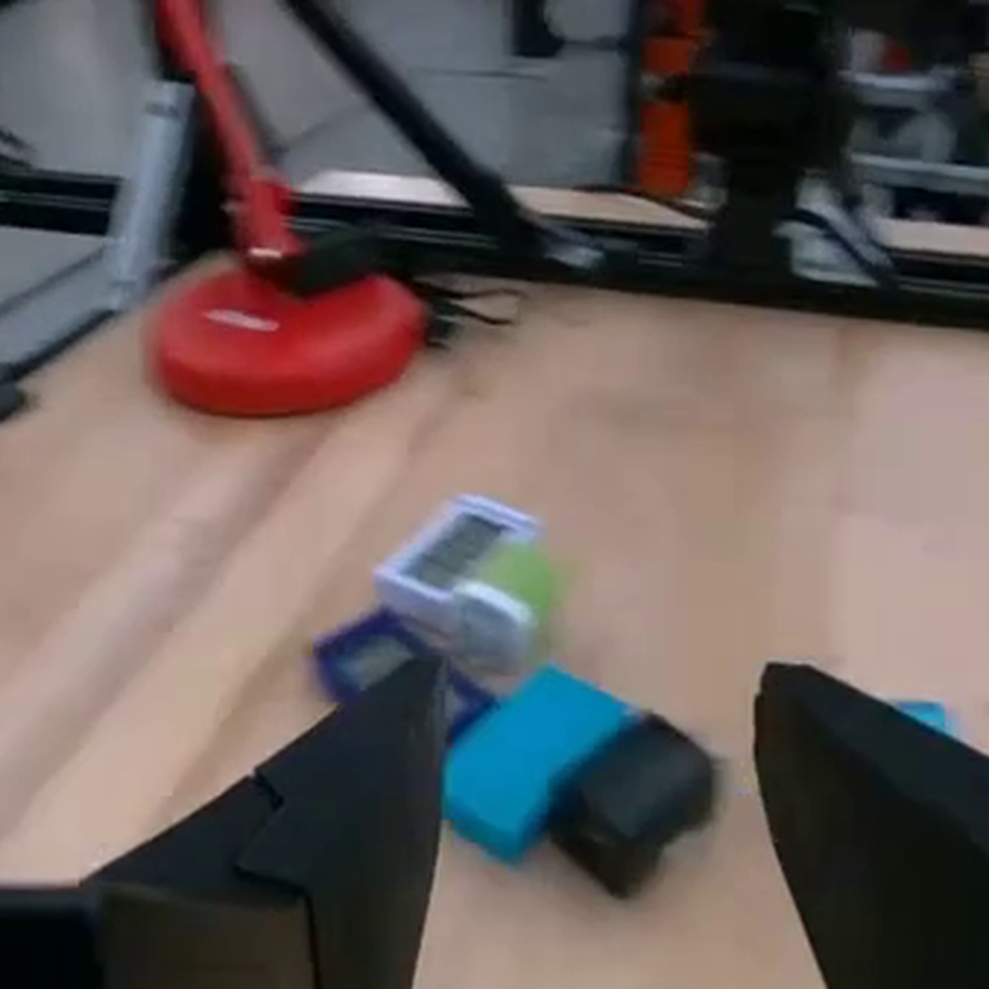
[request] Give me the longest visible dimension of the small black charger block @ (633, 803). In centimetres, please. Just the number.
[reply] 4.6
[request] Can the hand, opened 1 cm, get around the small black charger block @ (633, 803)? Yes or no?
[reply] no
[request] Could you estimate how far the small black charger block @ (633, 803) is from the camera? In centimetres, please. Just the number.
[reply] 25.1
